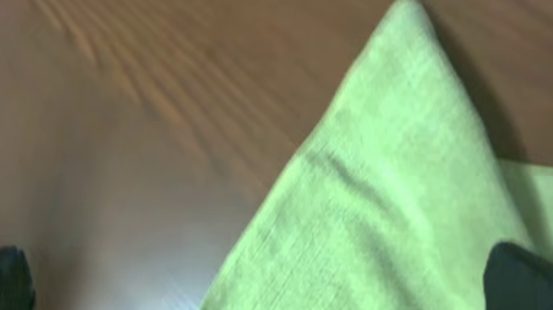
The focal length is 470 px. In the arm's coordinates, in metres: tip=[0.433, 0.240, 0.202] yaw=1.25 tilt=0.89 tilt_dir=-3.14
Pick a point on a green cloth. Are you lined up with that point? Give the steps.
Green cloth: pixel (345, 293)
Spot straight below the gripper: (379, 300)
Offset right in the image: about -0.019 m
Offset up in the image: about 0.004 m
Image right, in the arm's axes = (cos(yaw), sin(yaw)) = (cos(1.25), sin(1.25)) = (0.315, 0.949)
Image up, in the arm's axes = (-sin(yaw), cos(yaw)) = (-0.949, 0.315)
Move = offset right * image right + offset up * image up = -0.019 * (0.315, 0.949) + 0.004 * (-0.949, 0.315) = (-0.010, -0.017) m
Goal = tip + move = (0.433, 0.240) + (-0.010, -0.017) = (0.423, 0.223) m
Length of the move = sqrt((-0.010)^2 + (-0.017)^2) = 0.01972 m
Lined up (within 0.02 m)? 0.01972 < 0.02, so yes
